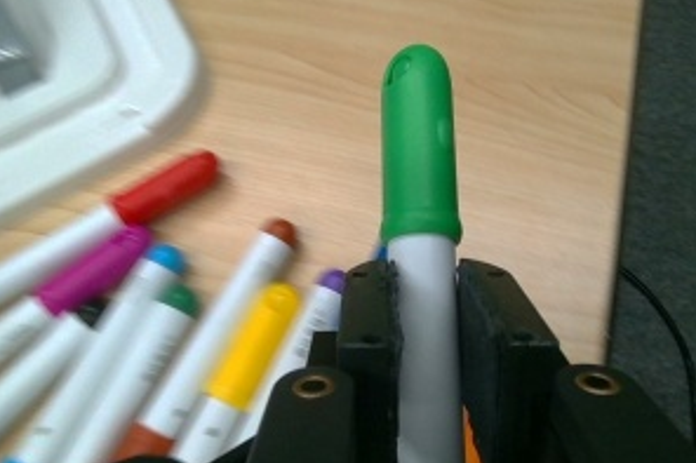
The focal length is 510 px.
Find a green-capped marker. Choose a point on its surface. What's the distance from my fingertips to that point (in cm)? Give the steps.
Where the fingertips would meet: at (420, 295), depth ≈ 11.2 cm
Green-capped marker: at (422, 149), depth ≈ 11.4 cm
Ahead = object depth − fingertip depth = 11.4 − 11.2 = 0.2 cm
Right of the fingertips ≈ 0.1 cm
Down from the fingertips ≈ -3.2 cm
Straight-line distance = √(ahead² + right² + down²) = √(0.2² + 0.1² + (-3.2)²) = 3.2 cm
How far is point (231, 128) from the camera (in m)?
0.24
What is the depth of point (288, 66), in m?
0.25
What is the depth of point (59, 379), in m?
0.19
